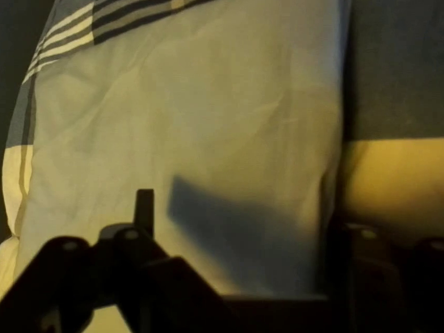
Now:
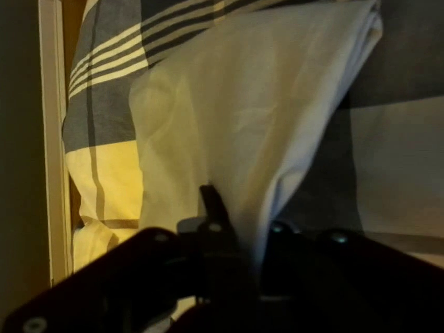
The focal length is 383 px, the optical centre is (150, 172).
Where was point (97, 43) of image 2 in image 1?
[53, 23]
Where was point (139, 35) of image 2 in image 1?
[90, 17]
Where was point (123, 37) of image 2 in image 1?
[75, 18]
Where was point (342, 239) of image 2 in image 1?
on the gripper
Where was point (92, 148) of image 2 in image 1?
[24, 147]
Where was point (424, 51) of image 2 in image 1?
[433, 57]
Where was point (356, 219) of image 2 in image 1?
hidden
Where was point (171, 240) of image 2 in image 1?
on the gripper
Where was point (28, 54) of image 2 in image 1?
hidden
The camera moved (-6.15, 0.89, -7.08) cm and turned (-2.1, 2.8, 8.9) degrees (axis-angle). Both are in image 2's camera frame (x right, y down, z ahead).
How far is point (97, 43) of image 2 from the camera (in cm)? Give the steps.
Match in image 1: (53, 23)
Lens distortion: small
Corrected for the turn = (53, 23) rotated by (2.1, -2.8, -8.9) degrees = (8, 23)
Parallax in x = 8 - 97 = -89 px
Pixels from centre = 8 - 150 = -142 px
Depth = (focal length × move right - pixels from centre × move ahead) / parallax = (383 × (-6.15) - (-142) × (-7.08)) / (-89) = (-2355.45 - 1005.36) / (-89) = -3360.81 / (-89) = 37.8 cm
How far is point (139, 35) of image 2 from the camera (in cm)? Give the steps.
Match in image 1: (90, 17)
Lens distortion: small
Corrected for the turn = (90, 17) rotated by (2.1, -2.8, -8.9) degrees = (45, 12)
Parallax in x = 45 - 139 = -94 px
Pixels from centre = 45 - 150 = -105 px
Depth = (focal length × move right - pixels from centre × move ahead) / parallax = (383 × (-6.15) - (-105) × (-7.08)) / (-94) = (-2355.45 - 743.4) / (-94) = -3098.85 / (-94) = 33.0 cm
